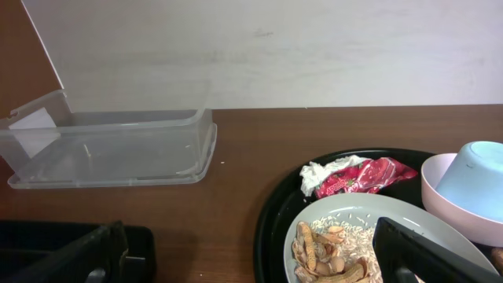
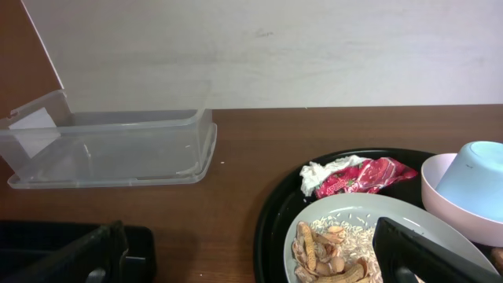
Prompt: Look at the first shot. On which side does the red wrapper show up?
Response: right

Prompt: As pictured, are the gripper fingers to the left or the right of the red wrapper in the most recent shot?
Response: left

